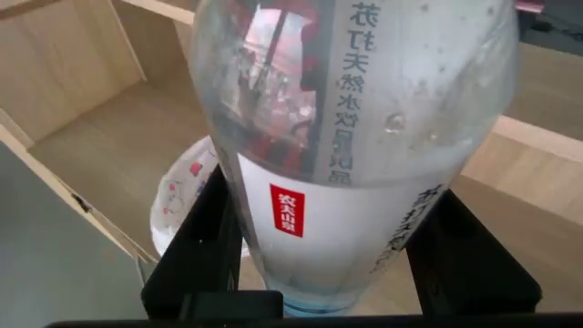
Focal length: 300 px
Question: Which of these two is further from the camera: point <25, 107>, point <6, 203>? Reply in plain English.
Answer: Of point <25, 107> and point <6, 203>, the one sitting further away is point <6, 203>.

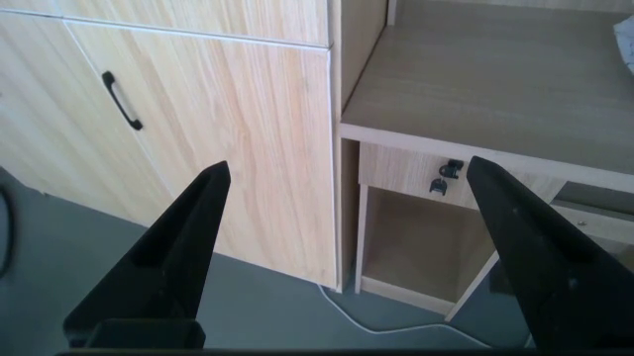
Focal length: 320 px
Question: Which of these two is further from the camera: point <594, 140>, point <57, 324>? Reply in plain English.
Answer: Of point <594, 140> and point <57, 324>, the one sitting further away is point <57, 324>.

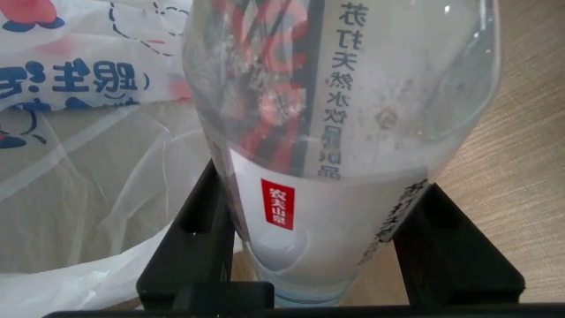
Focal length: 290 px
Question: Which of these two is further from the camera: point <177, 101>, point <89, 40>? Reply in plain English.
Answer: Of point <177, 101> and point <89, 40>, the one sitting further away is point <177, 101>.

